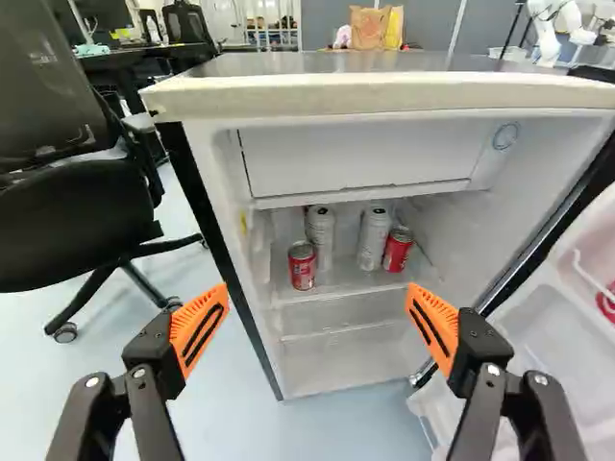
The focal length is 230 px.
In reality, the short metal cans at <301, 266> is 5 cm wide.
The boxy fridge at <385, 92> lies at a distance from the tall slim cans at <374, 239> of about 34 cm.
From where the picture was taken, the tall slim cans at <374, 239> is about 49 cm away.
